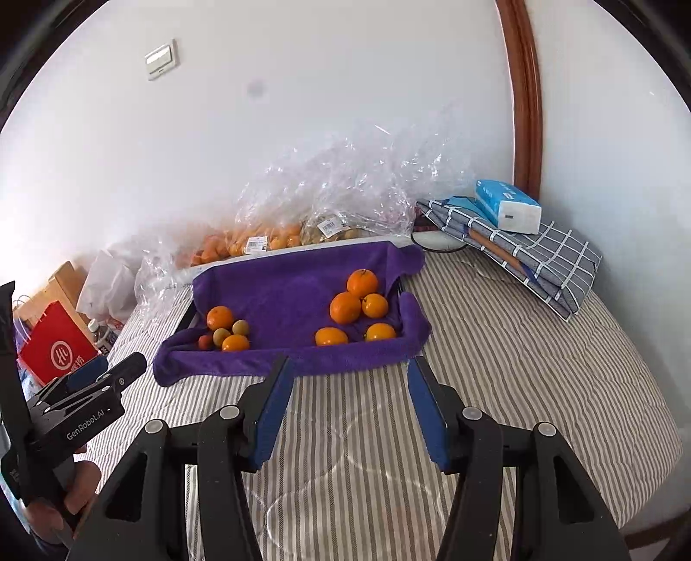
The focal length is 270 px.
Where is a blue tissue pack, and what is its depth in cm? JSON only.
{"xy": [509, 209], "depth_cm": 37.5}
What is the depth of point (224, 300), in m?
0.415
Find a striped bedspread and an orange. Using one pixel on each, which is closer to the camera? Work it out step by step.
Striped bedspread: at (349, 483), depth ~ 19.2 cm
Orange: at (344, 310), depth ~ 31.6 cm
Compare the depths: 19.2 < 31.6
Closer: striped bedspread
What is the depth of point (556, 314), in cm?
29.1
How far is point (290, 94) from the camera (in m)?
0.415
